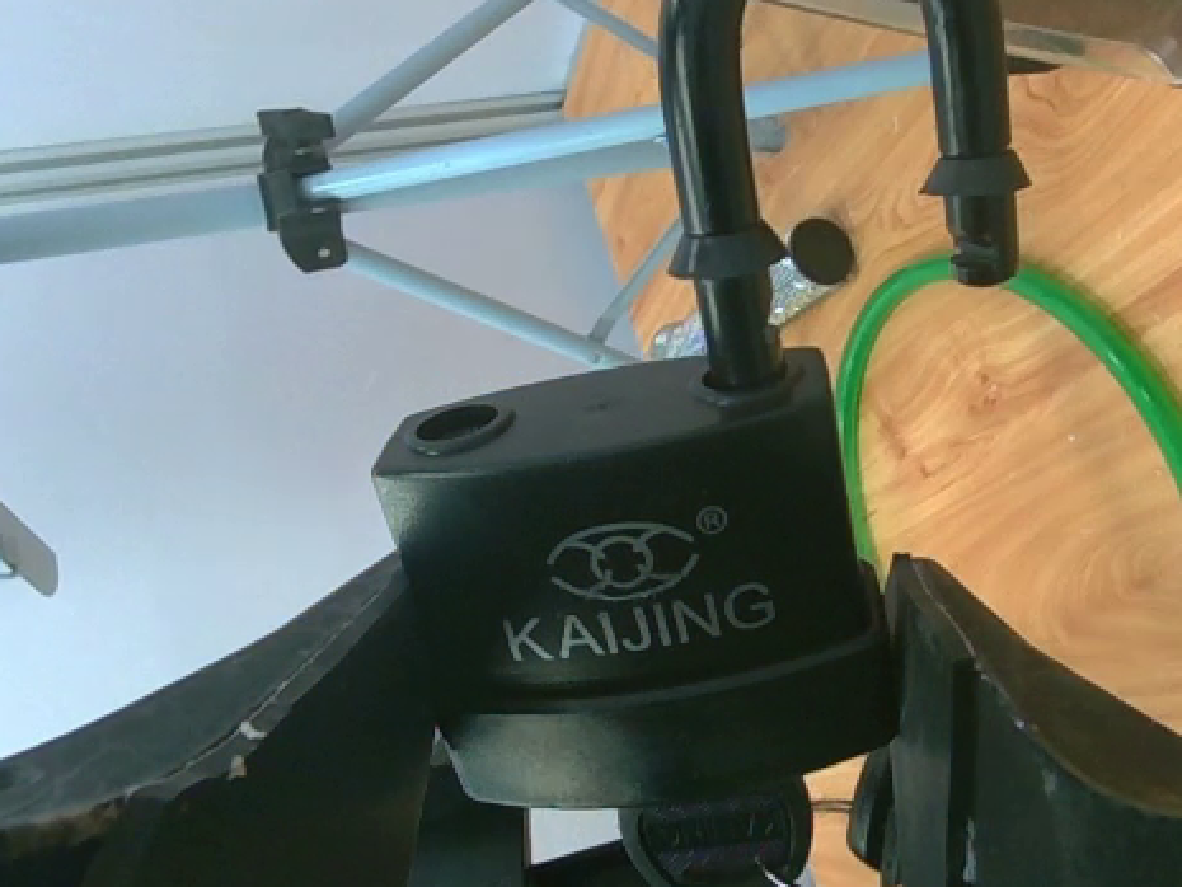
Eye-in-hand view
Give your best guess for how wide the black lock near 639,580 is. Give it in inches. 2.0in.
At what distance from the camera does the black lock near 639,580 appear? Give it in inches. 4.8in.
